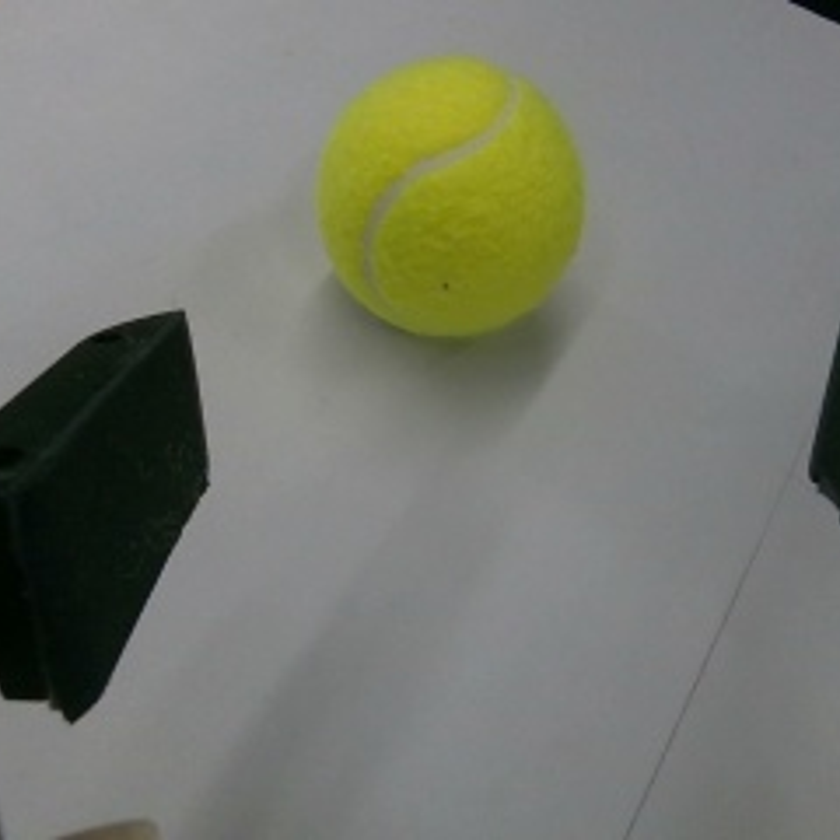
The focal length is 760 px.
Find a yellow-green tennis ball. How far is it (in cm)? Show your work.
Pixel: (449, 173)
Opposite edges: (417, 63), (484, 331)
Apparent size = √((484 − 417)² + (331 − 63)²) = 276 px
True size ≈ 6.2 cm
Depth = focal length × true size ÷ apparent size = 760 × 6.2 ÷ 276 = 17.1 cm
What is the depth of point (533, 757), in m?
0.154
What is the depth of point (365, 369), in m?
0.200
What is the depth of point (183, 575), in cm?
16.3
